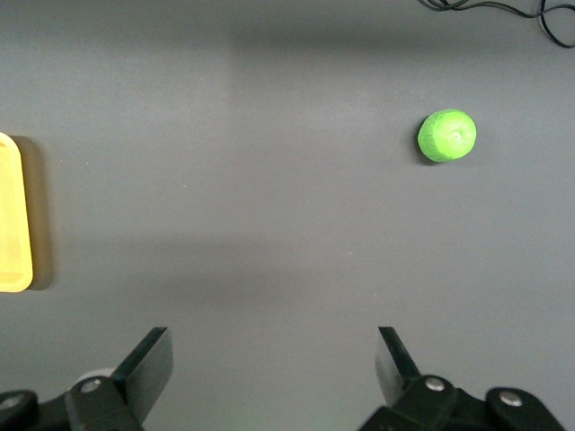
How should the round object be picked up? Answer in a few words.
Gently, gripping both sides
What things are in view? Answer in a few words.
Green round object, yellow object, black cable, gripper fingers
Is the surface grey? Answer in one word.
Yes
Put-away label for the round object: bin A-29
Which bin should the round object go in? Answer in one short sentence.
It should go in bin A-29.
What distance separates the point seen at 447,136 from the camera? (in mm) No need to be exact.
468 mm
